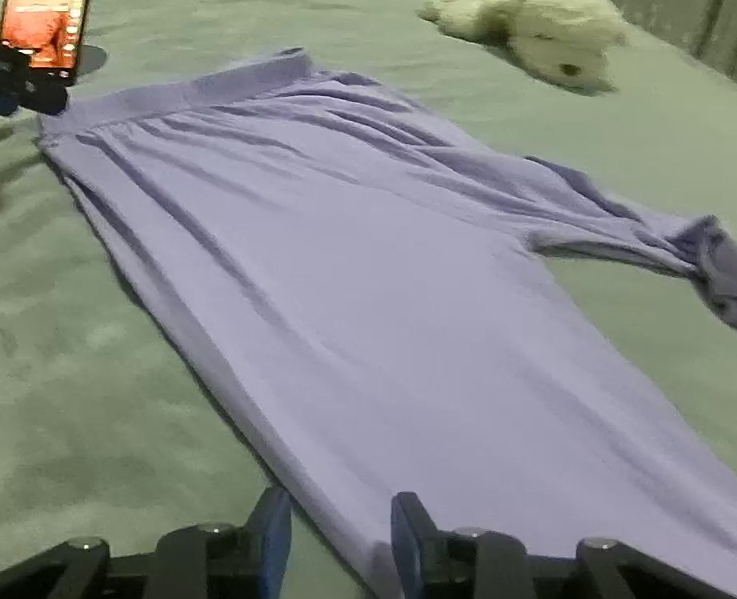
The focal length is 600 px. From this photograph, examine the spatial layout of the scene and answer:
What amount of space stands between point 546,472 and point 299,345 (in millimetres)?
104

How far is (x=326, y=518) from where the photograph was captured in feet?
0.563

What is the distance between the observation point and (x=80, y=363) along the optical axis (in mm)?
201

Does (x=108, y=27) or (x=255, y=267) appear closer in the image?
(x=255, y=267)

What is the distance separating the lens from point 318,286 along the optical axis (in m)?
0.256

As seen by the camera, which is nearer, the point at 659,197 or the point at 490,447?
the point at 490,447

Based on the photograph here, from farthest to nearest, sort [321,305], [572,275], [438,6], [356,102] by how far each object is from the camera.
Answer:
1. [438,6]
2. [356,102]
3. [572,275]
4. [321,305]

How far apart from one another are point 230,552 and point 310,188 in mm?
244

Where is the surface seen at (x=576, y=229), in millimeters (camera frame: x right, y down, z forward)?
(121, -42, 331)

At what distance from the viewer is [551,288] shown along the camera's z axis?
0.285 meters

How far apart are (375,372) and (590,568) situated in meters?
0.149

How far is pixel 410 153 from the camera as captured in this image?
1.203ft

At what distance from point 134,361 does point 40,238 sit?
0.315 ft

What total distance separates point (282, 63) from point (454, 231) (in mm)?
211

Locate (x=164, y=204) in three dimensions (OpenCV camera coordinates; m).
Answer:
(-0.100, -0.048, 0.280)

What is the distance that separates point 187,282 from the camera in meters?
0.238

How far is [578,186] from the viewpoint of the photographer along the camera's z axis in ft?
1.243

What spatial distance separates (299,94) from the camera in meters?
0.416

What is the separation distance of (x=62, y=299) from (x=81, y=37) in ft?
0.938

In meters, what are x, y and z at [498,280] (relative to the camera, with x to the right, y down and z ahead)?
(0.063, -0.010, 0.285)

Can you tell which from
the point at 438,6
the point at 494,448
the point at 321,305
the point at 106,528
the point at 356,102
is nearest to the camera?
the point at 106,528

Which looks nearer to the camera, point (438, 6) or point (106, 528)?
point (106, 528)

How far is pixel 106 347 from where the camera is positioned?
8.28 inches
